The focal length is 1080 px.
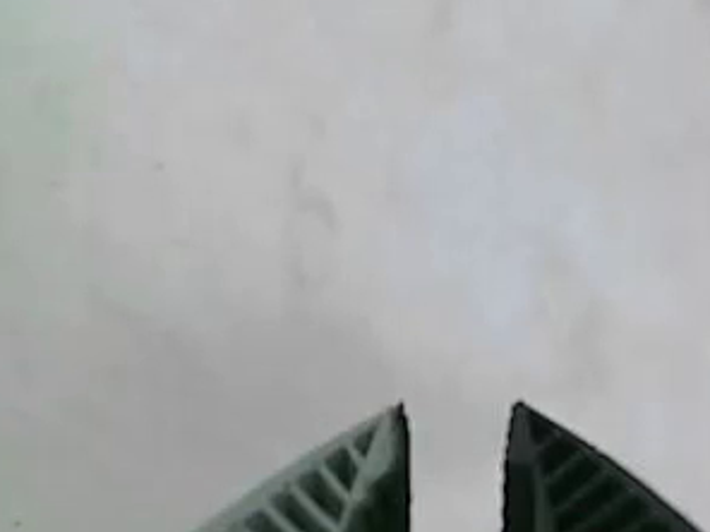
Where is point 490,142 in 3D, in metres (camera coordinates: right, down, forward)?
(0.020, -0.019, 0.161)

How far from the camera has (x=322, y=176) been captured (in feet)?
0.549

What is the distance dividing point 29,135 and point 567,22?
0.087 meters

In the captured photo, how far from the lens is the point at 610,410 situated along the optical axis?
154mm

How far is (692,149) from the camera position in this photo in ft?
0.503

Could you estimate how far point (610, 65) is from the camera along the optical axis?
0.515 ft

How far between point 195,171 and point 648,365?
0.248 ft

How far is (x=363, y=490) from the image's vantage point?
11.0 cm

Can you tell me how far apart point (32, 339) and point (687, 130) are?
106mm

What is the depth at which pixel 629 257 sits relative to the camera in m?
0.155

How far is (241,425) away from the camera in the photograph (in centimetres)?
16.9

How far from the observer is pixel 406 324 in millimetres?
163

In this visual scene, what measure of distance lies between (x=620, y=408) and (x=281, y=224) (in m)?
0.058

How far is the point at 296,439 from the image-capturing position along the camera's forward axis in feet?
0.545

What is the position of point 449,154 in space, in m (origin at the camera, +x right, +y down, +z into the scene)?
(0.014, -0.017, 0.162)

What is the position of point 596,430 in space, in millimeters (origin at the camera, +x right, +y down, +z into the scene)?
(35, 24, 155)
